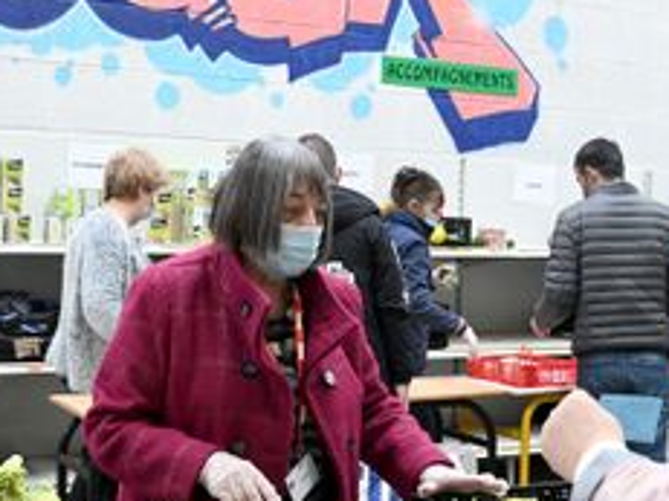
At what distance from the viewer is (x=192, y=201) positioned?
6.02 m

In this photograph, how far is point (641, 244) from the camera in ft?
15.7

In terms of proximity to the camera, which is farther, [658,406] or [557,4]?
[557,4]

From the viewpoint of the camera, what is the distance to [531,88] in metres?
7.15

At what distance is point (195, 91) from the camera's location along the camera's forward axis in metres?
6.19

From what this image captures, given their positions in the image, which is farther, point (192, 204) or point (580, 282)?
point (192, 204)

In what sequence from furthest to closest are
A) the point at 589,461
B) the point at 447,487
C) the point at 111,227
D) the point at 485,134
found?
the point at 485,134 → the point at 111,227 → the point at 447,487 → the point at 589,461

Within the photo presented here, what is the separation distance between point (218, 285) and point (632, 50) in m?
5.66

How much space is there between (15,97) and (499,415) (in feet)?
10.8

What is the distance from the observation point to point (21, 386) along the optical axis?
5.95 meters

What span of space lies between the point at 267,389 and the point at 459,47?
4859 millimetres

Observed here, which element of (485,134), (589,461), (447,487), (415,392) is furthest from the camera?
(485,134)

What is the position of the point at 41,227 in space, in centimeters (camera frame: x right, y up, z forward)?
(-133, 10, 585)

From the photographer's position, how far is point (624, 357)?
4876 millimetres

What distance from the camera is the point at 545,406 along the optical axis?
7.04 meters

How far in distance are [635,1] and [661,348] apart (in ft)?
10.6

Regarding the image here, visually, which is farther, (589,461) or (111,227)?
(111,227)

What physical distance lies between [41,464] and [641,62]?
4111 mm

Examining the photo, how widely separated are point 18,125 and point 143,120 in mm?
582

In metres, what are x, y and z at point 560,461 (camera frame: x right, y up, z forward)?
(0.24, -0.23, 1.36)

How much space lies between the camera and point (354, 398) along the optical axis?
2426 mm

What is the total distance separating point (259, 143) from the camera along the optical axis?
92.8 inches

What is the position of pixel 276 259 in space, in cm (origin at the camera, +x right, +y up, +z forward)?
(-10, -2, 230)
